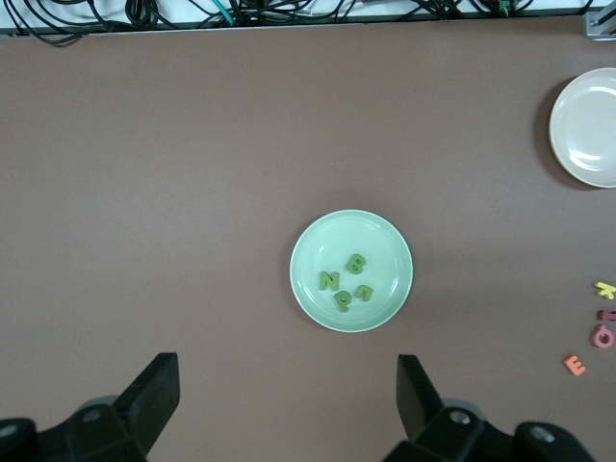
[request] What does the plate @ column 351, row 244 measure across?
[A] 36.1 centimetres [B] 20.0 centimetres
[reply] B
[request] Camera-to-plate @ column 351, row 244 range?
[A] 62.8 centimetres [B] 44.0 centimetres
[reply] A
